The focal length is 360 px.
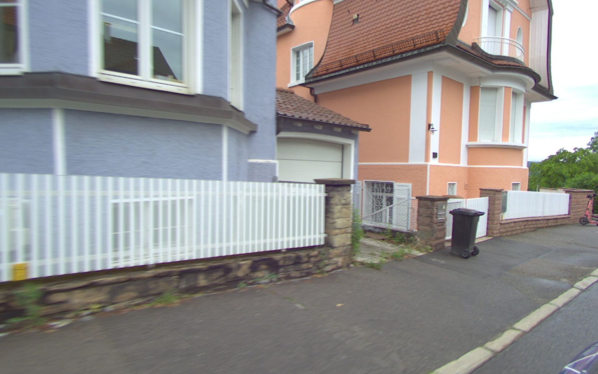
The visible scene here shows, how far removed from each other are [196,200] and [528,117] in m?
17.2

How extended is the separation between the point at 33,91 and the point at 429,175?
9982 millimetres

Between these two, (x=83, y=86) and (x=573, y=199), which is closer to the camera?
(x=83, y=86)

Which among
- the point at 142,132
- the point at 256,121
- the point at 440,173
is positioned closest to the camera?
the point at 142,132

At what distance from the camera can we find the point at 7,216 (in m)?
2.95

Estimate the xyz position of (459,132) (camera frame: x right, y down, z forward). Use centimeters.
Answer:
(539, -175, 1220)

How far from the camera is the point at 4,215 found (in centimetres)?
354

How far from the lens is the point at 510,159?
12.9m

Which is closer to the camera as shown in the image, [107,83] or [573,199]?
[107,83]

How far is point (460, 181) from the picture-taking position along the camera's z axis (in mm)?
12301

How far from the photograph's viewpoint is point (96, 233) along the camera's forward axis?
343 cm

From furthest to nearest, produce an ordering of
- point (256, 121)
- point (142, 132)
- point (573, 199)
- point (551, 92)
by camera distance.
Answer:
point (551, 92) → point (573, 199) → point (256, 121) → point (142, 132)

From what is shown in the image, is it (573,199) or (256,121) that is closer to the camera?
(256,121)

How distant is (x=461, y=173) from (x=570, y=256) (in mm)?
4872

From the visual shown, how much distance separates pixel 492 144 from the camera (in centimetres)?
1257

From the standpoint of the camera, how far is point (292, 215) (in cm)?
505

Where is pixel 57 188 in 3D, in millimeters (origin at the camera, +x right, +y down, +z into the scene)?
(-2189, 14, 3178)

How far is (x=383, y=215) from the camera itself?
10436mm

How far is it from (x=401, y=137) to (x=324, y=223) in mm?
7154

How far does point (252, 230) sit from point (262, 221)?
567mm

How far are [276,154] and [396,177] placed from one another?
547cm

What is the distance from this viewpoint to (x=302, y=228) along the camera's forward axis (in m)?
5.20

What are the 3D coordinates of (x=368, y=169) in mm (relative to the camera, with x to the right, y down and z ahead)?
(2440, -592, 12681)
